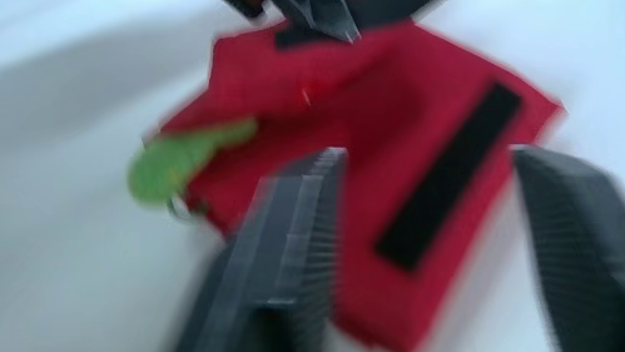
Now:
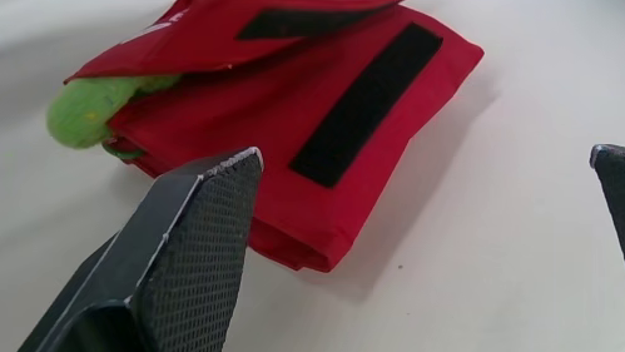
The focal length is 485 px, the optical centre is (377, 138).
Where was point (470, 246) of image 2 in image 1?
[550, 333]
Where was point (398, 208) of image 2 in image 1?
[474, 283]
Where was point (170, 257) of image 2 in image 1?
on the gripper
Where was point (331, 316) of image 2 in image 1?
out of view
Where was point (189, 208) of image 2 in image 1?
on the gripper
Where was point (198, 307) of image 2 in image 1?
on the gripper
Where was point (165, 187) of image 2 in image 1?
on the gripper
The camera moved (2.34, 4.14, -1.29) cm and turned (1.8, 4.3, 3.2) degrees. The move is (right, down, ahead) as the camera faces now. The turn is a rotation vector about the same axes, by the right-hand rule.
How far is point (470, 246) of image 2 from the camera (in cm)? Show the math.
In image 1: (550, 333)
Lens distortion: small
Without the rotation = (550, 333) rotated by (-1.8, -4.3, -3.2) degrees = (523, 337)
Disparity in y = 337 - 246 = 91 px
Pixels from centre = 337 - 138 = 199 px
Depth = (focal length * move down - pixels from centre * move ahead) / disparity = (485 * 4.14 - 199 * (-1.29)) / 91 = (2007.9 - (-256.71)) / 91 = 2264.61 / 91 = 24.9 cm
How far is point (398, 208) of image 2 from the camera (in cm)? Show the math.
In image 1: (474, 283)
Lens distortion: small
Without the rotation = (474, 283) rotated by (-1.8, -4.3, -3.2) degrees = (446, 293)
Disparity in y = 293 - 208 = 85 px
Pixels from centre = 293 - 138 = 155 px
Depth = (focal length * move down - pixels from centre * move ahead) / disparity = (485 * 4.14 - 155 * (-1.29)) / 85 = (2007.9 - (-199.95)) / 85 = 2207.85 / 85 = 26.0 cm
